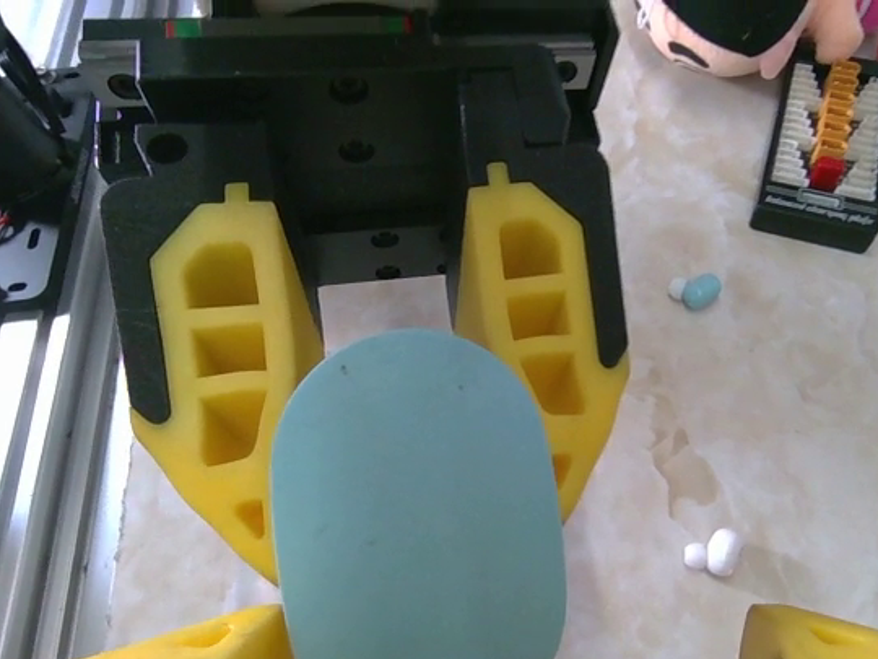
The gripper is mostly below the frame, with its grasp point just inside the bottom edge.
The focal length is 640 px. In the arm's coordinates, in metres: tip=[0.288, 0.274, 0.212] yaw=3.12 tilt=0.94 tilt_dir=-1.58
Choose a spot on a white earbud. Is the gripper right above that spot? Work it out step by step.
White earbud: pixel (716, 554)
Spot straight below the gripper: (523, 639)
Offset right in the picture ~ 0.082 m
Offset up in the picture ~ 0.058 m
Picture right, in the arm's axes = (cos(yaw), sin(yaw)) = (cos(3.12), sin(3.12)) = (-1.000, 0.022)
Picture up, in the arm's axes = (-sin(yaw), cos(yaw)) = (-0.022, -1.000)
Move = offset right * picture right + offset up * picture up = 0.082 * (-1.000, 0.022) + 0.058 * (-0.022, -1.000) = (-0.083, -0.056) m
Goal = tip + move = (0.288, 0.274) + (-0.083, -0.056) = (0.205, 0.218) m
Distance to move = sqrt((-0.083)**2 + (-0.056)**2) = 0.100 m
Lined up (within 0.02 m)? 0.100 >= 0.02, so no
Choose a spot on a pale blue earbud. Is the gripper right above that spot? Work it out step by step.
Pale blue earbud: pixel (699, 292)
Spot straight below the gripper: (523, 639)
Offset right in the picture ~ 0.093 m
Offset up in the picture ~ 0.196 m
Picture right, in the arm's axes = (cos(yaw), sin(yaw)) = (cos(3.12), sin(3.12)) = (-1.000, 0.022)
Picture up, in the arm's axes = (-sin(yaw), cos(yaw)) = (-0.022, -1.000)
Move = offset right * picture right + offset up * picture up = 0.093 * (-1.000, 0.022) + 0.196 * (-0.022, -1.000) = (-0.097, -0.194) m
Goal = tip + move = (0.288, 0.274) + (-0.097, -0.194) = (0.191, 0.080) m
Distance to move = sqrt((-0.097)**2 + (-0.194)**2) = 0.217 m
Lined up (within 0.02 m)? 0.217 >= 0.02, so no
